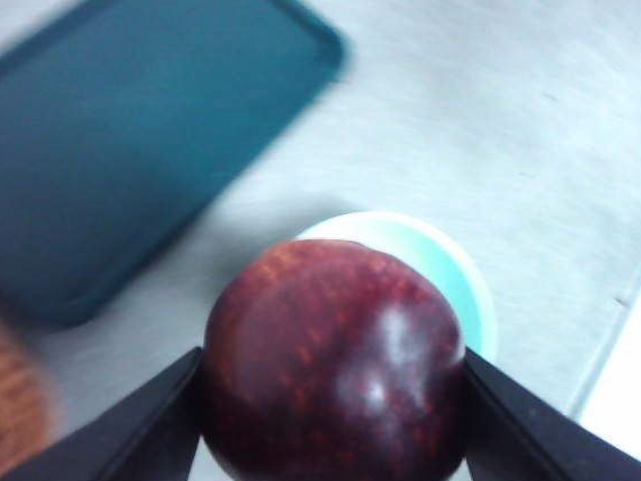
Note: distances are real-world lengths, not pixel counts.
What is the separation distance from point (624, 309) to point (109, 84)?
372mm

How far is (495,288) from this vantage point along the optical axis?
337 millimetres

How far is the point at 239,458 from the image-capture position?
96 millimetres

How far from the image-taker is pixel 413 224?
0.282m

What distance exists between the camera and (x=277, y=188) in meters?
0.333

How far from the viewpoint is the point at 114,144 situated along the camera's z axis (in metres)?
0.321

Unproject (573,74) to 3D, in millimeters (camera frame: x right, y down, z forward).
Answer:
(201, -132, 406)

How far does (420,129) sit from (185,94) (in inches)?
6.41

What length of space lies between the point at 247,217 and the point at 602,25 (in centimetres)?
34.5

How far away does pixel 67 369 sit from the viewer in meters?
0.279

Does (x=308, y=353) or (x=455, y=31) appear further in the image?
(x=455, y=31)

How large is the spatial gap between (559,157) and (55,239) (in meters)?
0.343

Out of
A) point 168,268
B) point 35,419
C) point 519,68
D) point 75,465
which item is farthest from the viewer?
point 519,68

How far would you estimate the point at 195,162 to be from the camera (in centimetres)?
32.6

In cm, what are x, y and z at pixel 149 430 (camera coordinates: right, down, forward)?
(-2.9, 3.3, 9.0)

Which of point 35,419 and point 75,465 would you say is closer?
point 75,465

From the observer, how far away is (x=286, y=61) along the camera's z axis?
0.361 m

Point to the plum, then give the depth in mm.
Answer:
(334, 377), 90 mm
